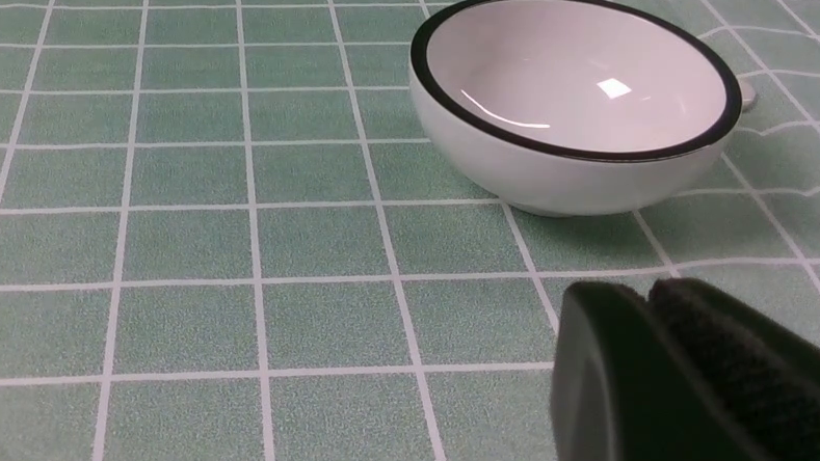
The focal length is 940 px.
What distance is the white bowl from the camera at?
36.4cm
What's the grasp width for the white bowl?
10.5cm
